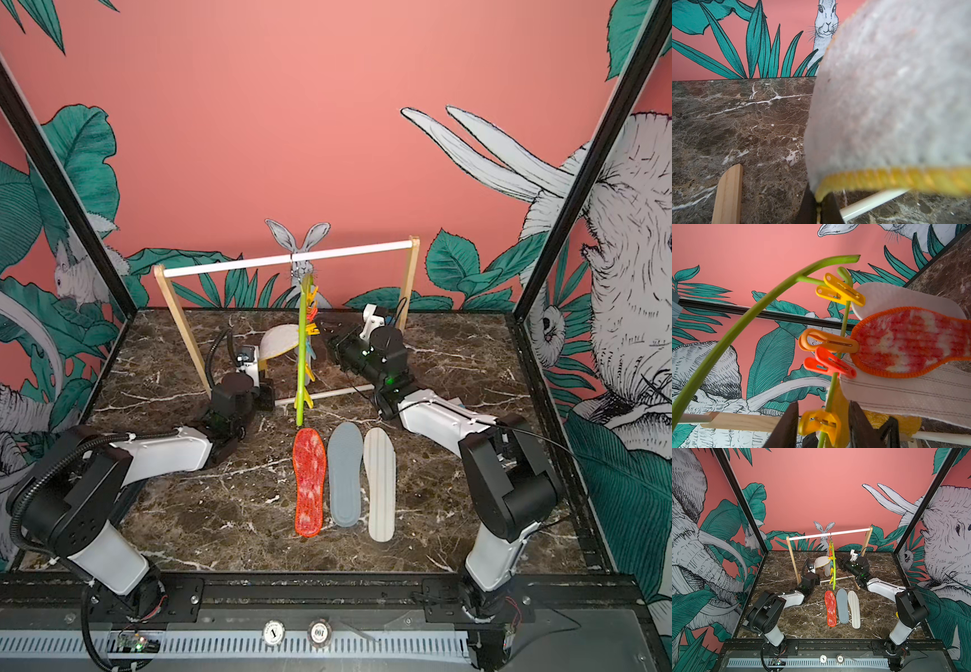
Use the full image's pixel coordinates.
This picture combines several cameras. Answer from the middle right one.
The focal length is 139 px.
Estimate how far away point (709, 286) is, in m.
0.604
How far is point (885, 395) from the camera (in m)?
0.136
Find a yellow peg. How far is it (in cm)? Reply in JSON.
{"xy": [822, 423], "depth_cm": 11.2}
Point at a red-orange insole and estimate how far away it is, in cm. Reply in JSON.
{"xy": [919, 343], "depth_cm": 15.9}
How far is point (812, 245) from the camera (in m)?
0.383
